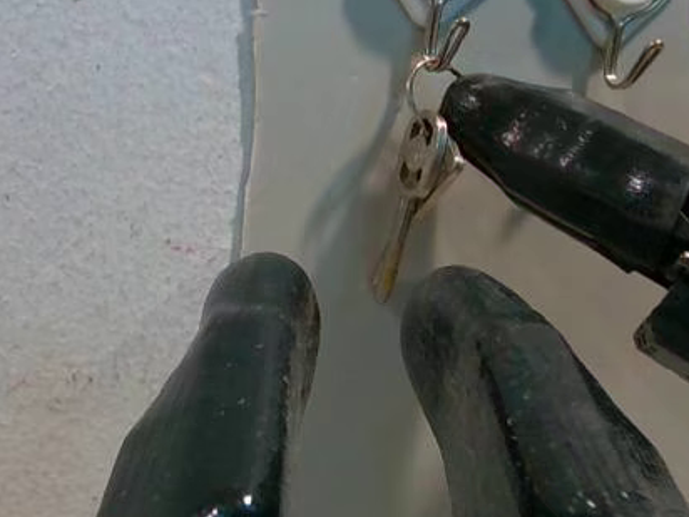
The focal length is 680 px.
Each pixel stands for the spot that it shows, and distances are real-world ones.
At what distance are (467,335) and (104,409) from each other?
14.9 cm

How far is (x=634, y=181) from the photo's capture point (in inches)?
5.99

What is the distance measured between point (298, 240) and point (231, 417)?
5.39 inches

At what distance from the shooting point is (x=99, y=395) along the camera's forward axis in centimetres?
19.6

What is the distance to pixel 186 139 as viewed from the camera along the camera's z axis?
0.183 m

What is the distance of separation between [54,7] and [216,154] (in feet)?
0.180

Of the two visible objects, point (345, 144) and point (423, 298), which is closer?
point (423, 298)

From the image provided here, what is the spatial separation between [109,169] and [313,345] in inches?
4.26

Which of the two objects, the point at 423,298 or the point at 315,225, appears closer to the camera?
the point at 423,298

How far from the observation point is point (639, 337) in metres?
0.160

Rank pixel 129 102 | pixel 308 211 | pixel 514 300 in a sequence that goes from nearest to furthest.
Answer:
1. pixel 514 300
2. pixel 129 102
3. pixel 308 211

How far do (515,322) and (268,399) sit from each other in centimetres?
3.1

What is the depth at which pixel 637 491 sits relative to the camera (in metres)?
0.061

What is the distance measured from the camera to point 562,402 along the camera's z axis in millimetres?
67

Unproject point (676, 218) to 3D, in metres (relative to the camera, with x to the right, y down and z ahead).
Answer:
(0.070, -0.009, 0.147)

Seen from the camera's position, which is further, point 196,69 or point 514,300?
point 196,69

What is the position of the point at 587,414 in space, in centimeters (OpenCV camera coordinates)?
(2.3, 1.5, 6.6)

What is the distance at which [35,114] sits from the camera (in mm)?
170

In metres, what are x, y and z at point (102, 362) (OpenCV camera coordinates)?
(-0.070, 0.030, 0.194)

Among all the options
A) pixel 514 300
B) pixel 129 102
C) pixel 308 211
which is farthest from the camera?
pixel 308 211

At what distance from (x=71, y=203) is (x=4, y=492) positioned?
3.50 inches

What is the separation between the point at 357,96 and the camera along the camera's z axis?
191mm

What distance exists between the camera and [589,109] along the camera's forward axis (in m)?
0.163
